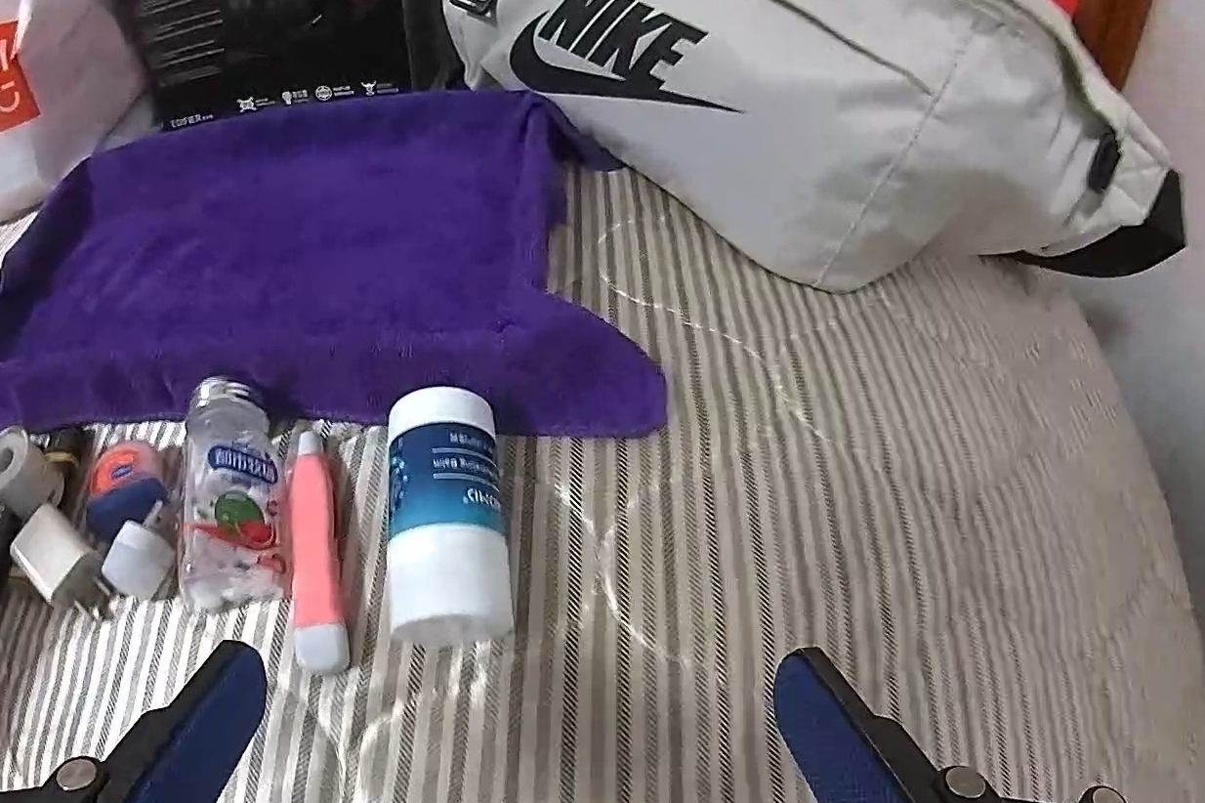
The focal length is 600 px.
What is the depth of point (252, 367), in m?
0.20
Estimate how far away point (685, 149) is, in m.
0.24
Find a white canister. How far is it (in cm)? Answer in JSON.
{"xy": [446, 516], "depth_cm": 16.6}
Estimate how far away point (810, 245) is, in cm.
23.5
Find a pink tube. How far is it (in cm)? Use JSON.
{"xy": [317, 553], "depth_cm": 18.3}
